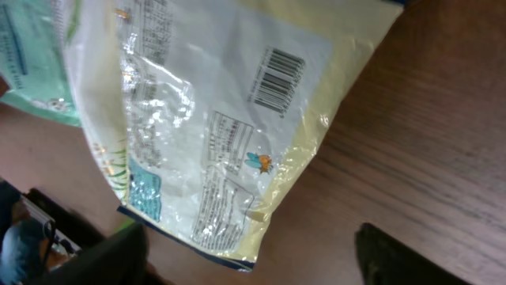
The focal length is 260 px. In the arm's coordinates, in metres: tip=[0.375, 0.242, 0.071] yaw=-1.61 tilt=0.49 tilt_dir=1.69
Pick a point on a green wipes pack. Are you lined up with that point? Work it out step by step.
Green wipes pack: pixel (32, 70)
Where the gripper would land: (290, 175)
Offset right in the picture: about -0.222 m
Offset up in the picture: about 0.027 m
Picture right, in the arm's axes = (cos(yaw), sin(yaw)) = (cos(-1.61), sin(-1.61)) = (-0.039, -0.999)
Picture up, in the arm's axes = (-sin(yaw), cos(yaw)) = (0.999, -0.039)
Move = offset right * picture right + offset up * picture up = -0.222 * (-0.039, -0.999) + 0.027 * (0.999, -0.039) = (0.036, 0.221) m
Goal = tip + move = (0.375, 0.242) + (0.036, 0.221) = (0.411, 0.463) m
Distance to move = sqrt(0.036^2 + 0.221^2) = 0.224 m
Lined up (within 0.02 m)? 0.224 >= 0.02, so no
